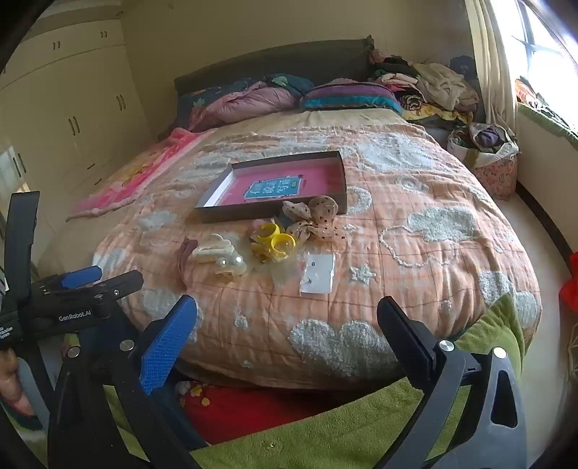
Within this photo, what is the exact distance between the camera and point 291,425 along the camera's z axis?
0.473 ft

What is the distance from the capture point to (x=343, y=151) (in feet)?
2.017

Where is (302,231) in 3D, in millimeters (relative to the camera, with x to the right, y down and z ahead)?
(24, -8, 349)

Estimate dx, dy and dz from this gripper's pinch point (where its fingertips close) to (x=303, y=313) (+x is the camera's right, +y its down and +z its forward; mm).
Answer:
(19, 61, 141)

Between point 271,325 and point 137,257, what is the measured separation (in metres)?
0.350

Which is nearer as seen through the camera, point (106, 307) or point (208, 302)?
point (106, 307)

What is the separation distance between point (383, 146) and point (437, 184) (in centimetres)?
28.6

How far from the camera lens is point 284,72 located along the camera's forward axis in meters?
1.736

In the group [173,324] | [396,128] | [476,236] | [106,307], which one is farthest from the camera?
[396,128]

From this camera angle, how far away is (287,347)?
0.842 ft

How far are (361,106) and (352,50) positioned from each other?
1068mm

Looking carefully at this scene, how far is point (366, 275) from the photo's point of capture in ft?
0.933

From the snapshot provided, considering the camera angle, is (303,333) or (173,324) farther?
(303,333)

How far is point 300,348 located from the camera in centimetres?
25.3

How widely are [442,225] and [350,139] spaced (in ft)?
1.667

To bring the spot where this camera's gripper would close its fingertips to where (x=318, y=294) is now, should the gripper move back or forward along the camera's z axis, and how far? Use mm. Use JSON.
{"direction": "forward", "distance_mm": 153}

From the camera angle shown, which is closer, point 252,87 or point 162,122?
point 252,87

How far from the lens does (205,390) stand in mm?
303

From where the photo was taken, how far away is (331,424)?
5.41 inches

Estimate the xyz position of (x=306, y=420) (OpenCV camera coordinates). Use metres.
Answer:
(0.017, 0.164, 0.146)

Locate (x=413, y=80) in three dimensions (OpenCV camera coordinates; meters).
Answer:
(0.992, -1.230, 1.212)

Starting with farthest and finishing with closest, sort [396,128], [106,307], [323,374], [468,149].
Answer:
[468,149] → [396,128] → [323,374] → [106,307]

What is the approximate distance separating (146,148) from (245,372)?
3175 mm

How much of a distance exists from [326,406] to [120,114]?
3.217 metres

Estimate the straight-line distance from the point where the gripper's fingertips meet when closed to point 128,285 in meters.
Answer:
0.136

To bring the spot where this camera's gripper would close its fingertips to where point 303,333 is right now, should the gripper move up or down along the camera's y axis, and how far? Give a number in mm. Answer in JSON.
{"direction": "down", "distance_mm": 85}

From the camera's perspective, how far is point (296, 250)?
34.3 cm
